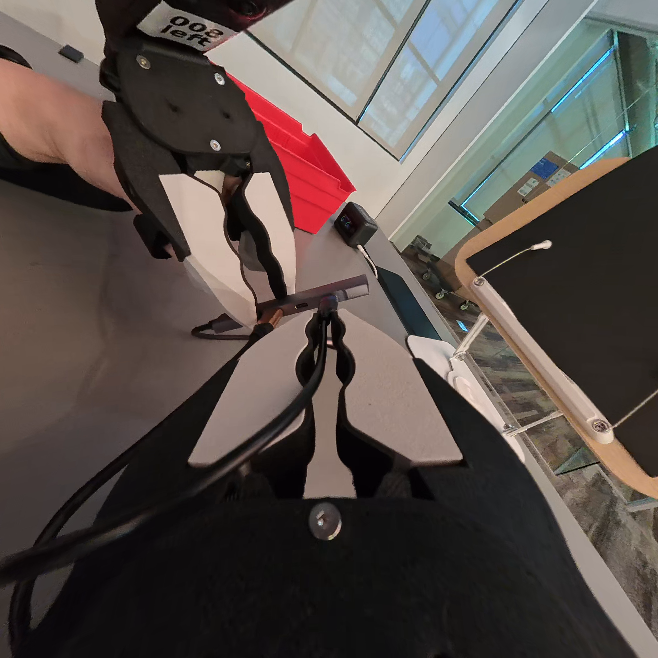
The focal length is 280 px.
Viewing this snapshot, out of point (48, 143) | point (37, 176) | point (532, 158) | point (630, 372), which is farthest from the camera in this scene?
point (532, 158)

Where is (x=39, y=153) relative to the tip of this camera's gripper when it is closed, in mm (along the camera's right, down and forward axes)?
(-179, -103, 27)

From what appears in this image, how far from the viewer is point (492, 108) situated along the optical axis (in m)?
2.634

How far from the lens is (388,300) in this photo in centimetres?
51.2

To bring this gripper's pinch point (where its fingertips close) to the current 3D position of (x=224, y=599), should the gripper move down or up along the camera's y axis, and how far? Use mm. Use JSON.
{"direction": "down", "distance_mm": 47}

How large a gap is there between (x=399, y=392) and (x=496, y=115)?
11.800 ft

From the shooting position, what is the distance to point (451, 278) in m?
3.192

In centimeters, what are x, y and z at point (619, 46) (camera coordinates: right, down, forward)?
(303.6, -295.4, 288.9)

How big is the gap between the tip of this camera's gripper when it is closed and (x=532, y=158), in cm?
512.9

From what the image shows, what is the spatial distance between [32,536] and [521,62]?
389.7 cm

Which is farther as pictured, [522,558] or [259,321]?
[259,321]

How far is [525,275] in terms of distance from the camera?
344mm

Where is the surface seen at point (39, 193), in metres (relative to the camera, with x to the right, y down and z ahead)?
(-0.241, -0.113, 0.230)

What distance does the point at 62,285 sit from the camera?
19.4 centimetres

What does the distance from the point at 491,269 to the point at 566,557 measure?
1.185 feet

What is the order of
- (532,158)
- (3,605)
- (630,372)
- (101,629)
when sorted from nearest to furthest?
(101,629), (3,605), (630,372), (532,158)

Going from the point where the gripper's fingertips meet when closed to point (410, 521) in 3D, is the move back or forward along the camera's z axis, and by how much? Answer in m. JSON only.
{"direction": "back", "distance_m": 0.095}

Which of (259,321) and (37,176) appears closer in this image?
(259,321)

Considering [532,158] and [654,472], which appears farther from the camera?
[532,158]

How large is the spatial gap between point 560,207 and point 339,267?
0.308 meters

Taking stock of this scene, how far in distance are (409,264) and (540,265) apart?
133.92 inches

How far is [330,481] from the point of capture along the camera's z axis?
22.2 centimetres

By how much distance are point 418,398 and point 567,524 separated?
1.673ft

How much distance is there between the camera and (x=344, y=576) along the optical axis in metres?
0.044

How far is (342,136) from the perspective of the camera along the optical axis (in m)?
2.705

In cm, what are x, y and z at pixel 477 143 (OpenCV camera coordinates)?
(157.2, -197.2, 292.8)

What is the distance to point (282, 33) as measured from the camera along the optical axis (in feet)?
6.778
